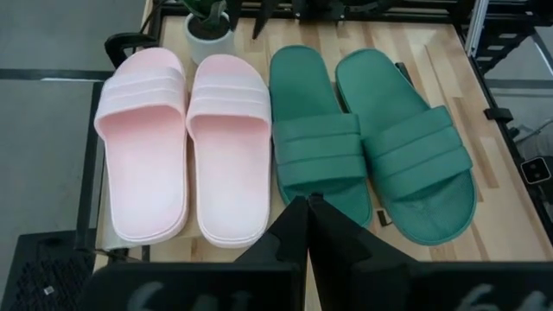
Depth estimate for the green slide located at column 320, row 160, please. 30.3 centimeters
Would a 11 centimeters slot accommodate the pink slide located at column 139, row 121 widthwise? yes
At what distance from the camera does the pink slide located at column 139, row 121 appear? 30.8 centimeters
